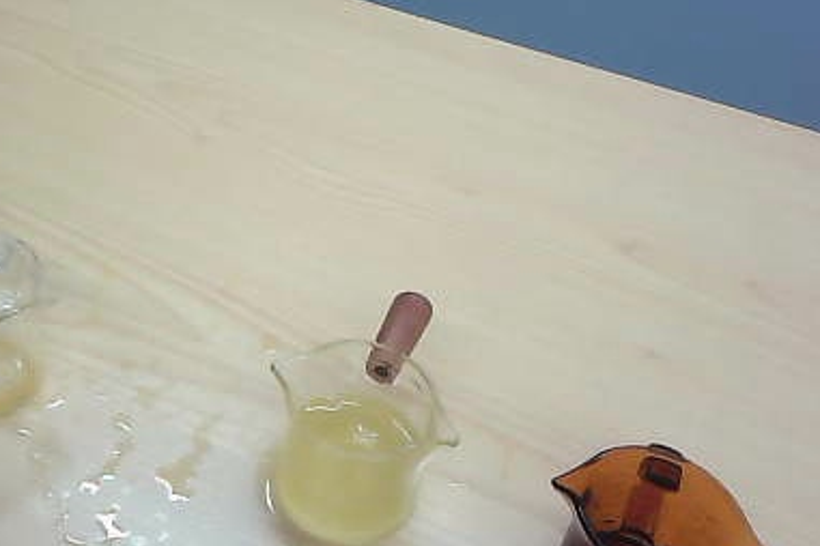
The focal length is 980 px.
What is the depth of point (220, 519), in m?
0.393
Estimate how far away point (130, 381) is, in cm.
44.5
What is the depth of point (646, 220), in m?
0.570
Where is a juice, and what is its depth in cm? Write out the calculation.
Location: (349, 458)
Edges: (333, 540), (360, 396)
Size in pixels = sqrt((360 - 333)^2 + (540 - 396)^2) = 147 px
Real size: about 5.8 cm
Depth = focal length * real size / size in pixels = 980 * 5.8 / 147 = 38.7 cm
